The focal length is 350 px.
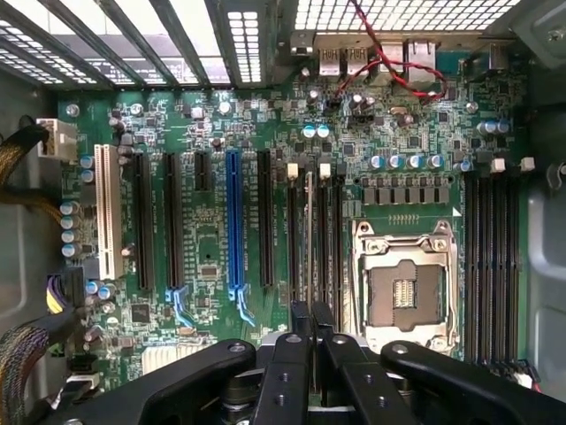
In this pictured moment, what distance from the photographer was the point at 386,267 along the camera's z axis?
9.46 inches

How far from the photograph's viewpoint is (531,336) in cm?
24.5

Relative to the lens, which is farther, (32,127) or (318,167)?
(318,167)

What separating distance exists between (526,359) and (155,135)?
0.993ft

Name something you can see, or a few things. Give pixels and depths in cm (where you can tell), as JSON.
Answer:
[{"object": "ram", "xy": [308, 235]}, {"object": "processor socket", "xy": [404, 286], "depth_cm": 24.2}]

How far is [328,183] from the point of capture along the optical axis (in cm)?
23.5

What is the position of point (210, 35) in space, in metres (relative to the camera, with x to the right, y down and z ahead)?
(-0.034, -0.084, 0.162)

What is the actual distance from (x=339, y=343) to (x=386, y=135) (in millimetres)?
167

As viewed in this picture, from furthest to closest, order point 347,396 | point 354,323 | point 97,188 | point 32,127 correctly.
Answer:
point 354,323 → point 97,188 → point 32,127 → point 347,396

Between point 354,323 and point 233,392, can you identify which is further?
point 354,323

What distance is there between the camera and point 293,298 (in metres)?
0.239

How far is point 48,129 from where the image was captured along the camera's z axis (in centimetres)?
20.4

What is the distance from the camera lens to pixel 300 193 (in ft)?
0.774

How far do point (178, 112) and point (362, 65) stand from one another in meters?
0.124

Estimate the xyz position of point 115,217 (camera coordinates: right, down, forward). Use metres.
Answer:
(-0.108, 0.001, 0.224)

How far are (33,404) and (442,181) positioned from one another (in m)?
0.306

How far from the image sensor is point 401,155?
9.44 inches

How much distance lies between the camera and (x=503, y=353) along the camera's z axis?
24.7cm
